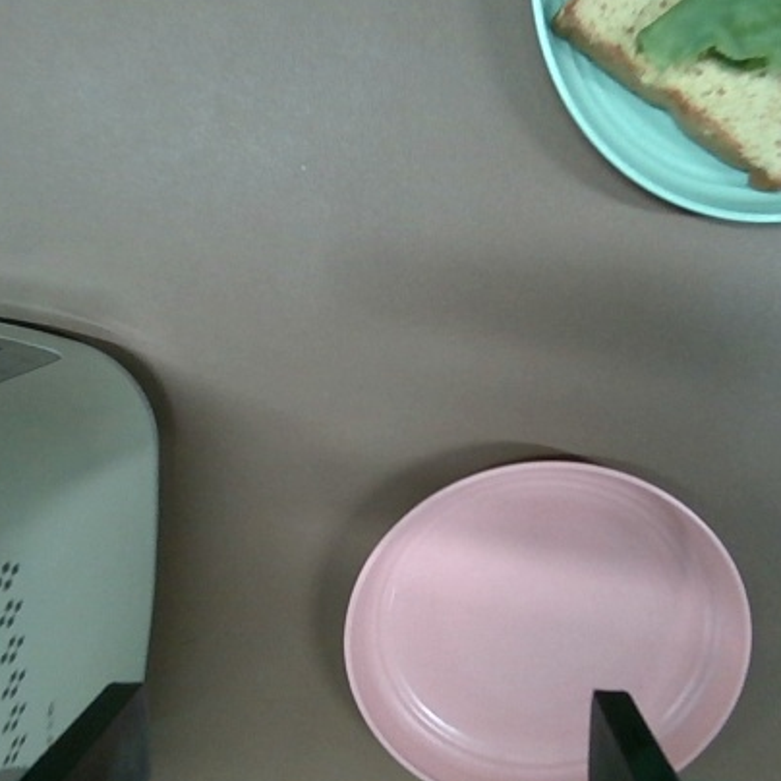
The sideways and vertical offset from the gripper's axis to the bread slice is fifteen centimetres to the right and eighteen centimetres up.
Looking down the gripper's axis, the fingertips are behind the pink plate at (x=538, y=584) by twenty-two centimetres.
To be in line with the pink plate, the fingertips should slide seven centimetres to the right.
